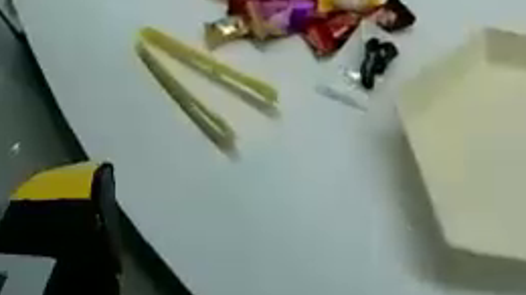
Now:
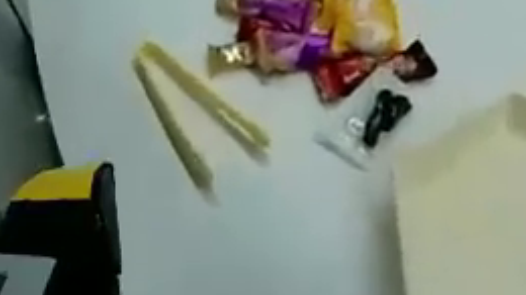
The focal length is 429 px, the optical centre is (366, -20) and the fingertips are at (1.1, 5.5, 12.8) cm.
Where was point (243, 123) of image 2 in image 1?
[249, 85]
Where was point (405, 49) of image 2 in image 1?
[383, 3]
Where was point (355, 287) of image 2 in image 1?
[375, 209]
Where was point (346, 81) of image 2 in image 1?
[336, 36]
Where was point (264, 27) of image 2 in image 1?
out of view
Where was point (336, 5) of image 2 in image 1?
out of view
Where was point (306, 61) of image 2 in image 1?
[296, 24]
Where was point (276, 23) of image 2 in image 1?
out of view
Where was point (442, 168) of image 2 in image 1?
[435, 97]
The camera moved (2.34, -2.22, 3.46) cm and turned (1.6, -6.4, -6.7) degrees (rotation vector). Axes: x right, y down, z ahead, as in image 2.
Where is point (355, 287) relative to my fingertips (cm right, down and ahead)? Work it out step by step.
Same point in image 1: (375, 209)
Lens distortion: too large to triangulate
Depth ~ 19.3 cm
Right of the camera ~ -0.6 cm
Down from the camera ~ 17.1 cm
Offset = (right, down, depth) - fingertips = (-0.6, 17.1, 19.3) - (1.1, 5.5, 12.8) = (-1.7, 11.6, 6.5) cm
Would closing now pinch that exact spot? no
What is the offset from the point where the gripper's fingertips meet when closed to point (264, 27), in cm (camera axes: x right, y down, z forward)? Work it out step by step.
Same point in image 1: out of view, so can't triangulate
Depth ~ 35.3 cm
Right of the camera ~ -8.7 cm
Down from the camera ~ 4.0 cm
Offset = (right, down, depth) - fingertips = (-8.7, 4.0, 35.3) - (1.1, 5.5, 12.8) = (-9.8, -1.5, 22.5) cm
Would closing now pinch that exact spot? no
